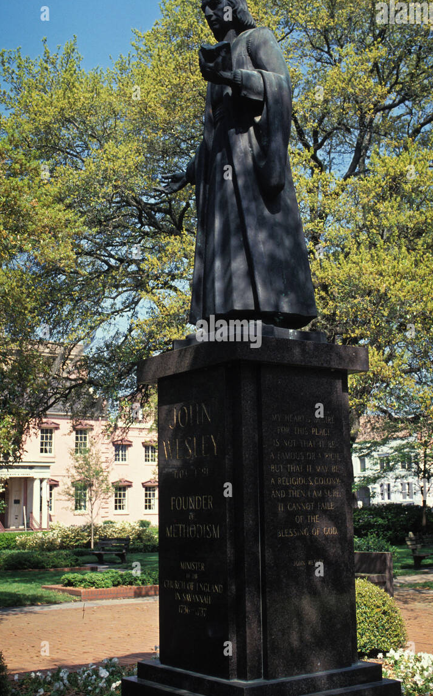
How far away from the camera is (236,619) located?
17.3ft

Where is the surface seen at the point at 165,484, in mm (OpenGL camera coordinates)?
(-409, -1095, -6276)

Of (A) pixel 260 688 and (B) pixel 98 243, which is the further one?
(B) pixel 98 243

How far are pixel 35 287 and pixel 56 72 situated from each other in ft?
25.6

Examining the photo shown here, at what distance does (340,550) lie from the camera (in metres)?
5.85

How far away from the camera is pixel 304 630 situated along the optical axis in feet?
17.9

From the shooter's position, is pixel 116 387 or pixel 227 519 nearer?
pixel 227 519

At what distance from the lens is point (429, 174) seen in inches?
682

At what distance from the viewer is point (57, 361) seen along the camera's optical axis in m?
22.0

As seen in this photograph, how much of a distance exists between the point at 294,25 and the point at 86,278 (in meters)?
8.95

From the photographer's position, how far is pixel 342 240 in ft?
59.4

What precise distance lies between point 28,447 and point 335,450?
4715cm

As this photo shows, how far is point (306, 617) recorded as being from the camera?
5501mm

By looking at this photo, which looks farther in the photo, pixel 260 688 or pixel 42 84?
pixel 42 84

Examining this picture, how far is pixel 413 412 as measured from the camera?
61.1 ft

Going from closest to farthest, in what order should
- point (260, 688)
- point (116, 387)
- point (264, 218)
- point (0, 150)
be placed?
point (260, 688), point (264, 218), point (0, 150), point (116, 387)

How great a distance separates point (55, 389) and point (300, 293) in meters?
14.9

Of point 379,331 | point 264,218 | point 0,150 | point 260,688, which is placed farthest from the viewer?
point 379,331

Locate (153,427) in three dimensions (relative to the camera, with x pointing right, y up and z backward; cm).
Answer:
(-227, -289, -2837)

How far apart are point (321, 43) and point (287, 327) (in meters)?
17.6

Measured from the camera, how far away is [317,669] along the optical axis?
5517mm

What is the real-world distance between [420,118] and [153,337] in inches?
416

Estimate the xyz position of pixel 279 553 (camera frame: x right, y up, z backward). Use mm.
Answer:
(441, -1434, -5441)
